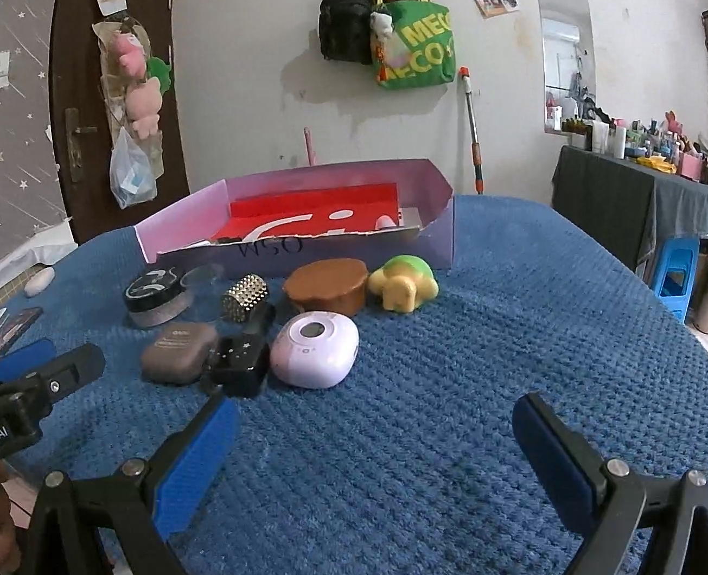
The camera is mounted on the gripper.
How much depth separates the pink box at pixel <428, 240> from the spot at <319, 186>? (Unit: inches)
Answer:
8.0
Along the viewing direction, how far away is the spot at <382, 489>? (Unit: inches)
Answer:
4.5
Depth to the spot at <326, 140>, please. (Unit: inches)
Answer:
54.4
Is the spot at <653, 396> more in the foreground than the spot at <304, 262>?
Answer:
Yes.
